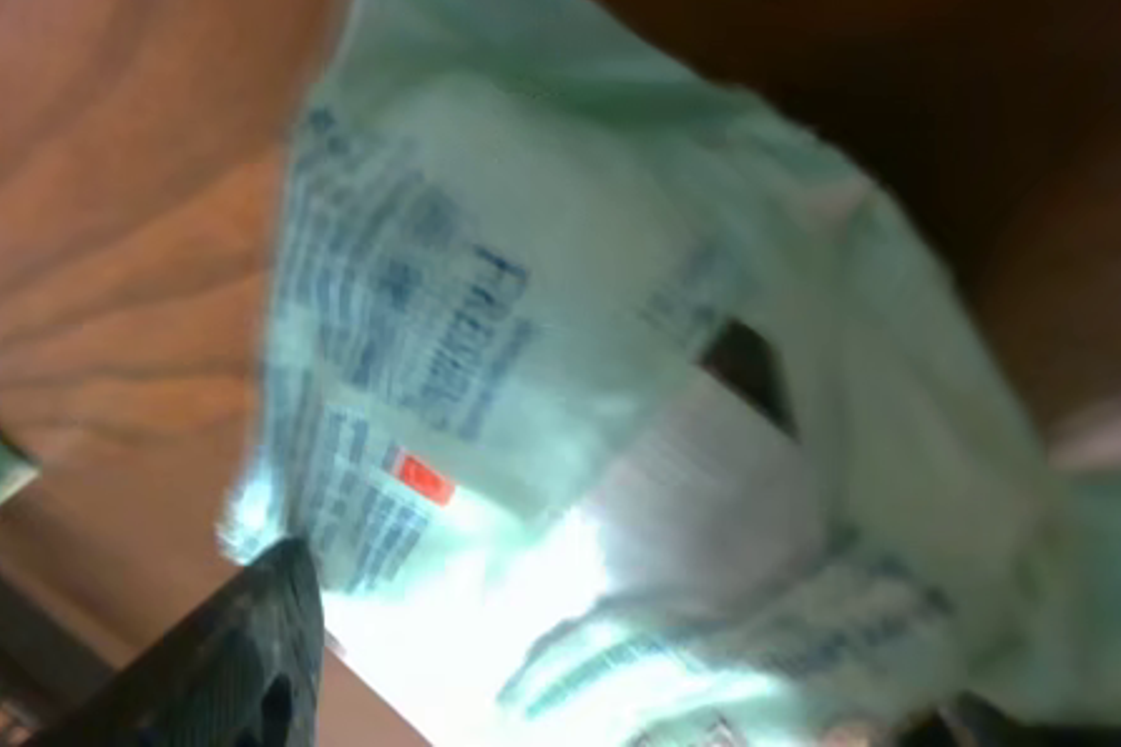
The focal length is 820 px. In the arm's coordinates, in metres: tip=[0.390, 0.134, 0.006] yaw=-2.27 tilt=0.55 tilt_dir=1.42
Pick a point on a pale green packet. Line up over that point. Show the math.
Pale green packet: pixel (662, 547)
Spot straight below the gripper: (556, 590)
Offset right in the image: about 0.014 m
Offset up in the image: about 0.026 m
Image right, in the arm's axes = (cos(yaw), sin(yaw)) = (cos(-2.27), sin(-2.27)) = (-0.644, -0.765)
Image up, in the arm's axes = (-sin(yaw), cos(yaw)) = (0.765, -0.644)
Move = offset right * image right + offset up * image up = 0.014 * (-0.644, -0.765) + 0.026 * (0.765, -0.644) = (0.011, -0.027) m
Target = tip + move = (0.390, 0.134) + (0.011, -0.027) = (0.401, 0.107) m
Length of the move = sqrt(0.011^2 + (-0.027)^2) = 0.029 m
Lined up to begin with (within 0.02 m)? 0.029 >= 0.02, so no
